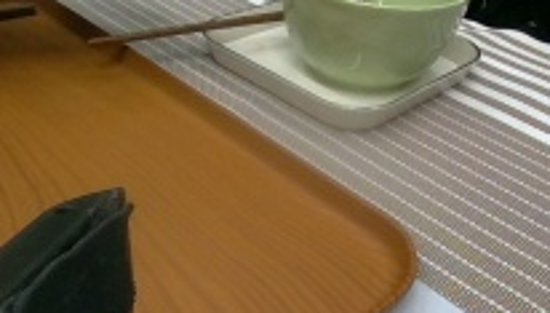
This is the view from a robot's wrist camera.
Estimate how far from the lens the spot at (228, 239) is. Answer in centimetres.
~25.0cm.
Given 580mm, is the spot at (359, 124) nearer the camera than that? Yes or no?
Yes.
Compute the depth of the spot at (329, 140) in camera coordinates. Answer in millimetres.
~323mm.
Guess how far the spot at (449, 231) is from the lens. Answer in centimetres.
~26.5cm.
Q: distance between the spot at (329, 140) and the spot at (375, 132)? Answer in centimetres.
~2.9cm.
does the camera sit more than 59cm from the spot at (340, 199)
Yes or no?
No.
